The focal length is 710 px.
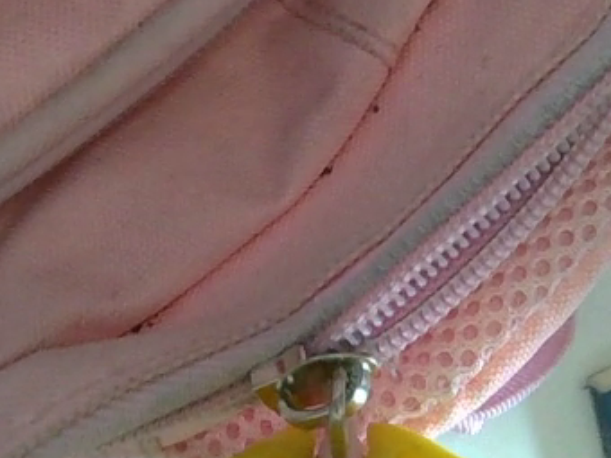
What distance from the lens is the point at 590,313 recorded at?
18.0 cm

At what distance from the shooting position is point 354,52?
102 millimetres

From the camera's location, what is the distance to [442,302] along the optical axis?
9.6 centimetres

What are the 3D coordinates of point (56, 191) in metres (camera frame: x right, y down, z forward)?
(-0.035, -0.005, 0.099)

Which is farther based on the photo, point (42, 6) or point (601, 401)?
point (601, 401)

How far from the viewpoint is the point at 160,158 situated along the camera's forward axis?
0.332 ft

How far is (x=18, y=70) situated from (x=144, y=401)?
1.74 inches

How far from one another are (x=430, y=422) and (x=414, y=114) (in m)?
0.04

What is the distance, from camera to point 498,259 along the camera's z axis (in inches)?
3.87

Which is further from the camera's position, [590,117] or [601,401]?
[601,401]

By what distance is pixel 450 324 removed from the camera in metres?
0.10

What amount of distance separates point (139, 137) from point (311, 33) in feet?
0.10

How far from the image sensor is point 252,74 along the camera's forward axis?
10.4 centimetres

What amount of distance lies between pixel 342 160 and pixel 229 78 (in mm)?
21

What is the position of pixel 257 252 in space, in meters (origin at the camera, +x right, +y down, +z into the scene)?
(-0.007, 0.003, 0.098)

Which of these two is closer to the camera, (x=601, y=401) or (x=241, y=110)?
(x=241, y=110)

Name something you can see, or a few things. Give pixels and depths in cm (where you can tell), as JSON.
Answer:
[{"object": "bag", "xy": [203, 49]}, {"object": "metal slider", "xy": [327, 383], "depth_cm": 8.9}]

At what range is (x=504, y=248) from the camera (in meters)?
0.10
